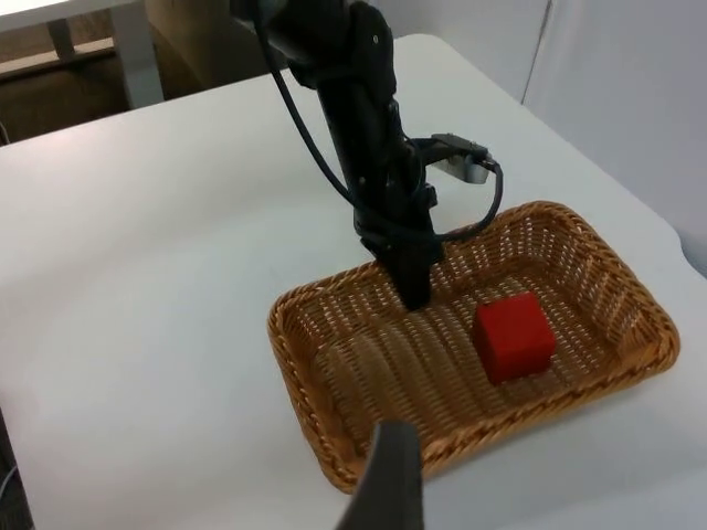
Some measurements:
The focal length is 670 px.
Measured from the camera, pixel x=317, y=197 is 30.1 inches away.
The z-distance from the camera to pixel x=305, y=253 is 27.8 inches.
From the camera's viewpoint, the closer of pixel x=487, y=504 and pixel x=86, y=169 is pixel x=487, y=504.
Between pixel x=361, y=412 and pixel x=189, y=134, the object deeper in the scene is pixel x=189, y=134.
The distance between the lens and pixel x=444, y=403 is 23.0 inches.
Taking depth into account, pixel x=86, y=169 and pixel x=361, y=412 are 17.2 inches apart.
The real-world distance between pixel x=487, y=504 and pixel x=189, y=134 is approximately 21.6 inches.
